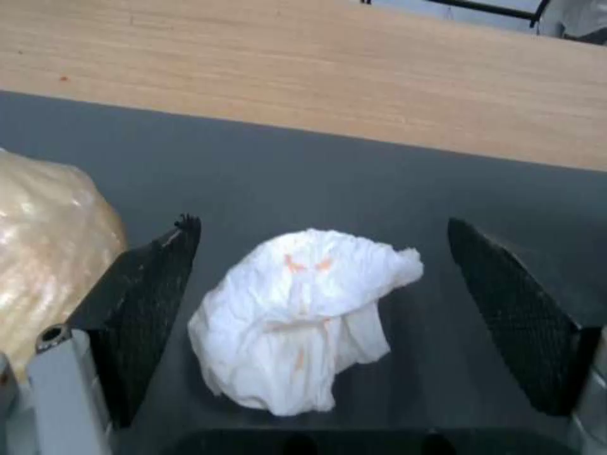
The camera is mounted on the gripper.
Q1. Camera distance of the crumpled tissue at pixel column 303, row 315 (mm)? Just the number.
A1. 103

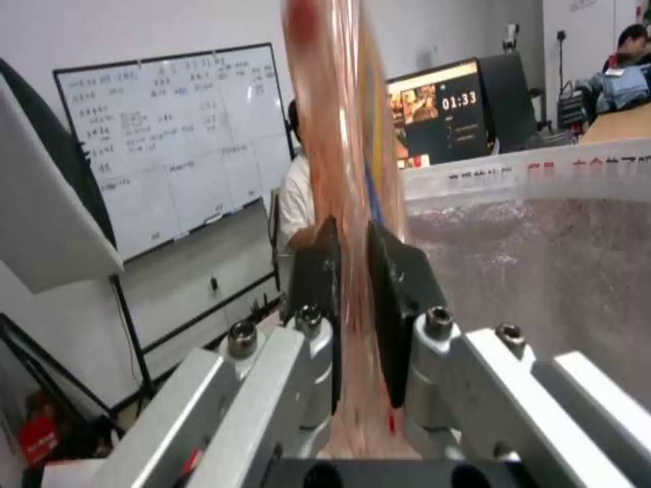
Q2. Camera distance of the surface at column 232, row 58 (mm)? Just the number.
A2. 2735

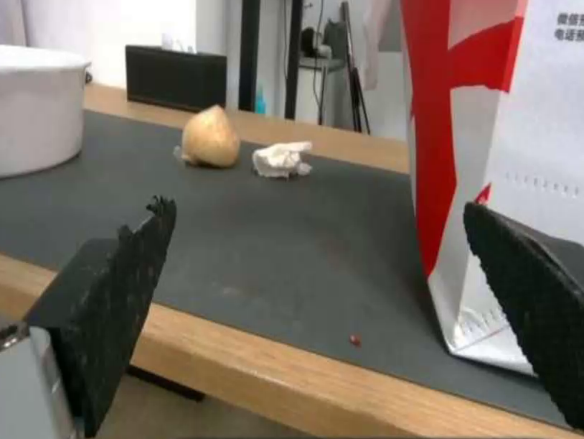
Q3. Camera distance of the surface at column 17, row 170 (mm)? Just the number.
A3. 388

